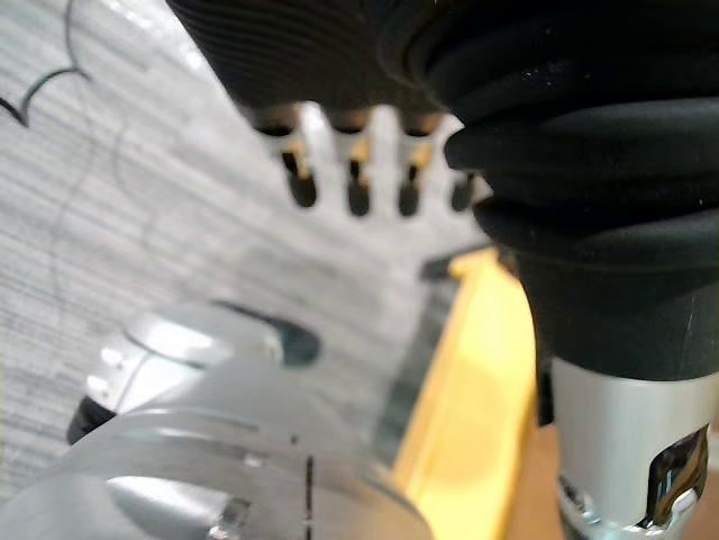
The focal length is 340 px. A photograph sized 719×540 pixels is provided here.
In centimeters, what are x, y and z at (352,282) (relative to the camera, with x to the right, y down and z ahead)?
(-3.3, 0.2, 60.2)

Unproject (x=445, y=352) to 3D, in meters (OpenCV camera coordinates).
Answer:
(0.105, 0.099, 0.480)

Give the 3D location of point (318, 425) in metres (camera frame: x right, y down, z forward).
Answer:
(-0.021, 0.057, 0.135)

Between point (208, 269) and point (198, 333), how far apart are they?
0.317m

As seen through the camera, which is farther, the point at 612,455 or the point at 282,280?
the point at 282,280

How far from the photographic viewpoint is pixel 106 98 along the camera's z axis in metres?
0.471

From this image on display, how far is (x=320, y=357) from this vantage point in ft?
1.841

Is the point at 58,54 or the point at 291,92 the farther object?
the point at 58,54

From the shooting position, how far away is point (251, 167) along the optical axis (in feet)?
1.791

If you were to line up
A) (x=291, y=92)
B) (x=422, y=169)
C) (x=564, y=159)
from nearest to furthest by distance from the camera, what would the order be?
1. (x=564, y=159)
2. (x=291, y=92)
3. (x=422, y=169)

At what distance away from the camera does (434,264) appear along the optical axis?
674 mm

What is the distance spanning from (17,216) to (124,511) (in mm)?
532

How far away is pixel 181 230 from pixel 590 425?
1.771ft

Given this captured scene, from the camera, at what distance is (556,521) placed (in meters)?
0.398

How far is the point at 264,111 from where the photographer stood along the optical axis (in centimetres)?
10.5

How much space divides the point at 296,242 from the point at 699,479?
0.542 m

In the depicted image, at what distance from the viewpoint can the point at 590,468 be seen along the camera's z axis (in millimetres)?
73

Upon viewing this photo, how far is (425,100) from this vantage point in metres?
0.104

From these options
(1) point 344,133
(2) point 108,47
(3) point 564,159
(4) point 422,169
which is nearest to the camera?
(3) point 564,159

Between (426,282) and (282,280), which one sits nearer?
(282,280)

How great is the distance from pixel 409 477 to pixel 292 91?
433 millimetres

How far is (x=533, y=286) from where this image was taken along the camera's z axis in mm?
70

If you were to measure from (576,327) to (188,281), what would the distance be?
521 millimetres
